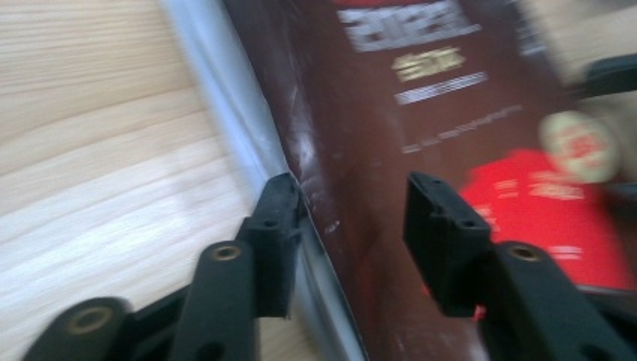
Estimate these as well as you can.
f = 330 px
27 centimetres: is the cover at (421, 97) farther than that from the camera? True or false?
False

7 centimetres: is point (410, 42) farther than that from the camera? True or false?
True

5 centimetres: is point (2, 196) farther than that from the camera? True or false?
True

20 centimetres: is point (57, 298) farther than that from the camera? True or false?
False

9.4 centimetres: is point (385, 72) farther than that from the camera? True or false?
True

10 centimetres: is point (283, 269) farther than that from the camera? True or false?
False

